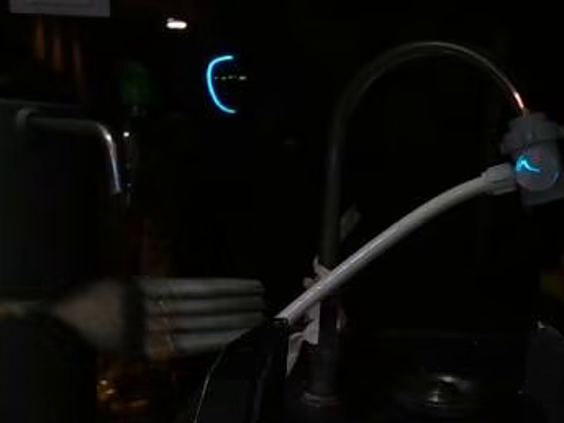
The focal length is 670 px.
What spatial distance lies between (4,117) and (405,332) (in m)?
0.360

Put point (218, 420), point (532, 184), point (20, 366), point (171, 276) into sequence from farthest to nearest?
point (171, 276), point (20, 366), point (532, 184), point (218, 420)

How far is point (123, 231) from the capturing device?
19.53 inches

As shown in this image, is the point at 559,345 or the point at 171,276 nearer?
the point at 559,345

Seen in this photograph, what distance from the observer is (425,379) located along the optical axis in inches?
21.63

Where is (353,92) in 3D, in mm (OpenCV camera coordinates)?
(53, -88, 491)

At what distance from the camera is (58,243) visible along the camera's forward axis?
1.511 feet

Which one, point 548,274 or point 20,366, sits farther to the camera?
point 548,274

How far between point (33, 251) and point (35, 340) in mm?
61

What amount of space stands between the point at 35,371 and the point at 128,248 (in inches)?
4.09

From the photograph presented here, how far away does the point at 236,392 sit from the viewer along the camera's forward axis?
0.275ft

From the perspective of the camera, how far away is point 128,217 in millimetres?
496

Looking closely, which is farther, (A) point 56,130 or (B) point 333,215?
(B) point 333,215

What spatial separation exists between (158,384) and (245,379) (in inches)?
18.19

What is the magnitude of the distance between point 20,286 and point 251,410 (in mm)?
401

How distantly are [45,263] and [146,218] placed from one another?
78mm

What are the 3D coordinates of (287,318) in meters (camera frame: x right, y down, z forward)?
(0.003, 0.065, 0.406)

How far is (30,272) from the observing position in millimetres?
449

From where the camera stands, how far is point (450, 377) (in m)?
0.551

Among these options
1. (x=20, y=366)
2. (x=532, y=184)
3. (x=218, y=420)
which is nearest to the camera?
(x=218, y=420)

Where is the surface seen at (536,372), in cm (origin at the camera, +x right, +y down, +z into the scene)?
(4.0, 2.5, 9.9)

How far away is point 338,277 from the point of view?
1.351 feet

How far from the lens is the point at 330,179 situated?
1.666 ft
